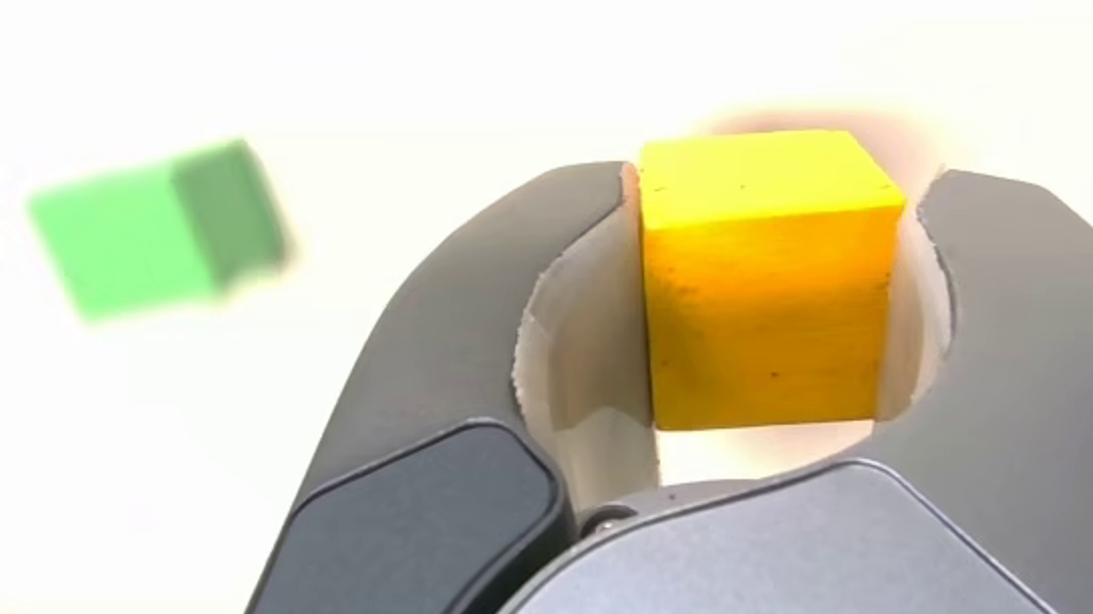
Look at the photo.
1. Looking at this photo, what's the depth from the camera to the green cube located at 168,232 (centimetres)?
19.3 cm from the camera.
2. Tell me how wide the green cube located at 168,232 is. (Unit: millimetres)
It measures about 34 mm.
